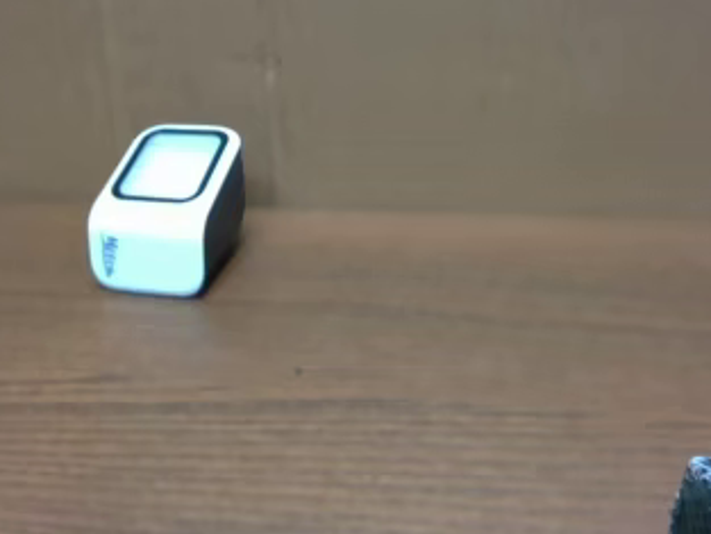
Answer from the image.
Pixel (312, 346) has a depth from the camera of 463 millimetres.
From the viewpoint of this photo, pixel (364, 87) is 600 millimetres away.
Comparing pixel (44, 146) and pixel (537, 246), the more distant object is pixel (44, 146).
